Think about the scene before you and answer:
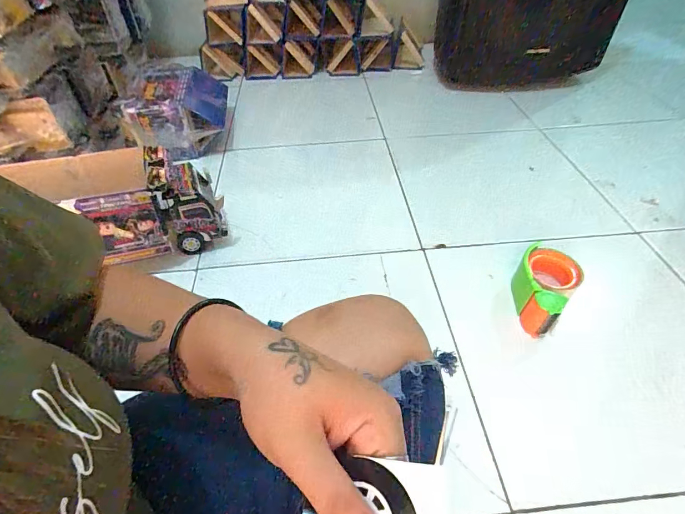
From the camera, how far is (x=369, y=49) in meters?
1.267

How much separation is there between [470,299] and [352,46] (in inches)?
39.52

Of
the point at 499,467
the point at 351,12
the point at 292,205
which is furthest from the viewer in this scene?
the point at 351,12

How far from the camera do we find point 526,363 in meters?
0.539

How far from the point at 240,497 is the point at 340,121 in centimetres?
125.0

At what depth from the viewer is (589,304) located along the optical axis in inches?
23.43

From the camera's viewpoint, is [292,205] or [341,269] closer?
[341,269]

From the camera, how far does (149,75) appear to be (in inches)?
39.51

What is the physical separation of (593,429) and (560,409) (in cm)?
3.9

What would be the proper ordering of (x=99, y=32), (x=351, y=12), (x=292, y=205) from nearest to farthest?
(x=292, y=205), (x=99, y=32), (x=351, y=12)

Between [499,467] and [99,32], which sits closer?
[499,467]

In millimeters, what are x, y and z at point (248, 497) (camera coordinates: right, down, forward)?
(-79, 201, 319)

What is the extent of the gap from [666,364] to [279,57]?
1.271 metres

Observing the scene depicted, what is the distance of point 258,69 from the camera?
4.168 feet

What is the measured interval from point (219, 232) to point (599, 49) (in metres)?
1.213

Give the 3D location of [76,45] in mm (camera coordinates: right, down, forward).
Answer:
(-577, -460, 829)

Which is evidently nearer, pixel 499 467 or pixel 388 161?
pixel 499 467

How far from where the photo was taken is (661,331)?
566mm

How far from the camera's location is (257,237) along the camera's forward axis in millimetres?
738

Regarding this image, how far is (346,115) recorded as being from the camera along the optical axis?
1.339 metres

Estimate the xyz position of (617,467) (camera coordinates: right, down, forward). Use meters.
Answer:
(0.318, 0.243, 0.442)

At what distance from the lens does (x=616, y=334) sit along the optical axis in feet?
1.842

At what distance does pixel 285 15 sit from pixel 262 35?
0.094 metres
